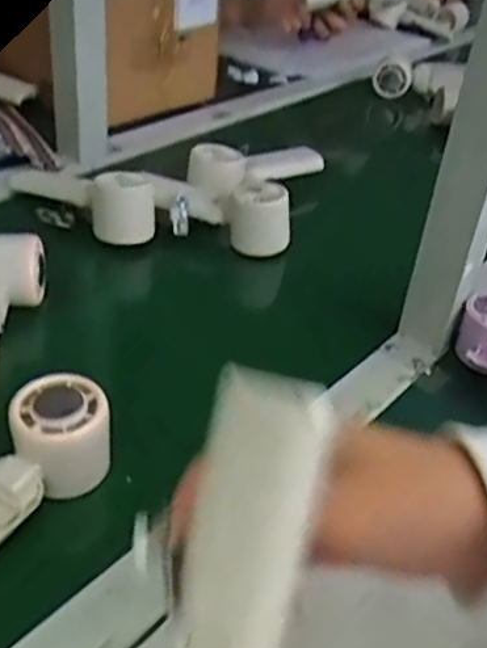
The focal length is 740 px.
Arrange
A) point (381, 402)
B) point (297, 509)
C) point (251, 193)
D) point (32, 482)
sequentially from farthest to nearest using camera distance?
point (251, 193), point (381, 402), point (32, 482), point (297, 509)

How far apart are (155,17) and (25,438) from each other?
1.946 ft

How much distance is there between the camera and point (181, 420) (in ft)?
2.729

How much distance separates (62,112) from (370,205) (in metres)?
0.603

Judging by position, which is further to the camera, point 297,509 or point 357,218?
point 357,218

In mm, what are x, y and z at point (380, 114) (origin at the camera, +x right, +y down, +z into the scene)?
(205, -314, 1100)

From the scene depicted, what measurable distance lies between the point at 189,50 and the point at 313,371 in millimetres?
436

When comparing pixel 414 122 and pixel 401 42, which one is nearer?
pixel 414 122

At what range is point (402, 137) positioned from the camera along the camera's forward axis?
3.658ft

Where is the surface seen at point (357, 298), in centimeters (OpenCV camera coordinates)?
(20.9, -4.7, 135.0)

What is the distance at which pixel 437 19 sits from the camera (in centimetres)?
127.8

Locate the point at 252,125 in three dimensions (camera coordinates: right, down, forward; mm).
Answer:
(14, -308, 1141)

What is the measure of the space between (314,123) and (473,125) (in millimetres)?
690

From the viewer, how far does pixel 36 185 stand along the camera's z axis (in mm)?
732

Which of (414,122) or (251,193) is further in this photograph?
(414,122)

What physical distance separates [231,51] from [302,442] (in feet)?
3.271

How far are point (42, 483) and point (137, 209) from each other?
31.3 centimetres

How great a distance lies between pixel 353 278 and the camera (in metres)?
1.328

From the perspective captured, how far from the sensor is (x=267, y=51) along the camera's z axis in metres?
1.107

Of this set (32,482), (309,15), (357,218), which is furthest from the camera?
(357,218)

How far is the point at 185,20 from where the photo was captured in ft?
2.903

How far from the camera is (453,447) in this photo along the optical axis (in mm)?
291

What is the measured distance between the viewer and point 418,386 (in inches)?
22.50
